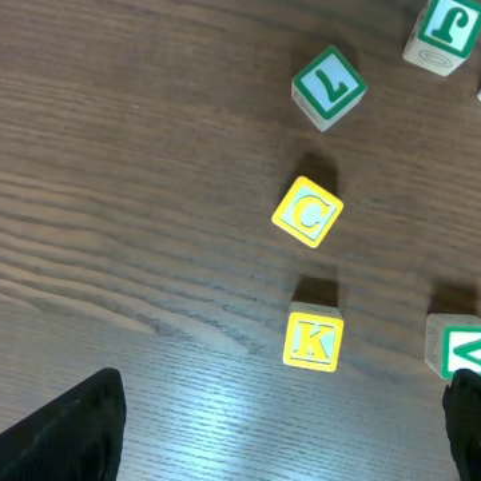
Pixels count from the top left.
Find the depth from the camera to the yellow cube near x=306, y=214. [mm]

Roughly 235 mm

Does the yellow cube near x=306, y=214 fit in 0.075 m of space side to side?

Yes

